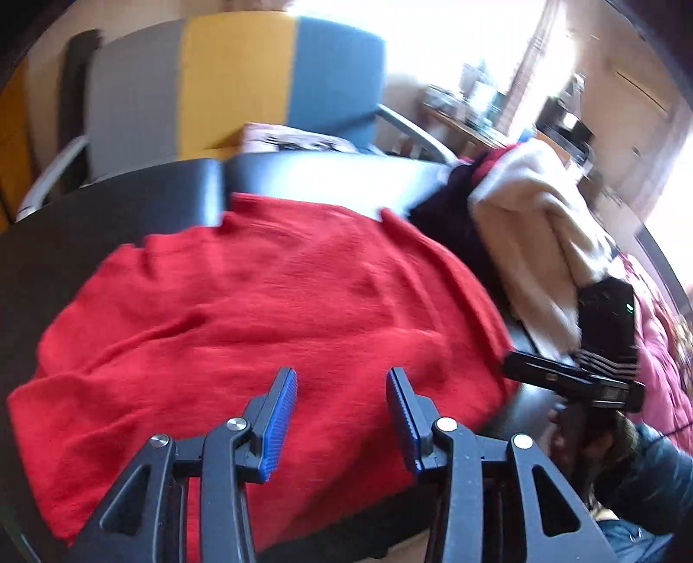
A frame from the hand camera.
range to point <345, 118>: 0.840 m
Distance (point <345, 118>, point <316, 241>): 0.879 m
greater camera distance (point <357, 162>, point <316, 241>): point <357, 162>
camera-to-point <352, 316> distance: 0.191 m
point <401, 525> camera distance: 0.137 m
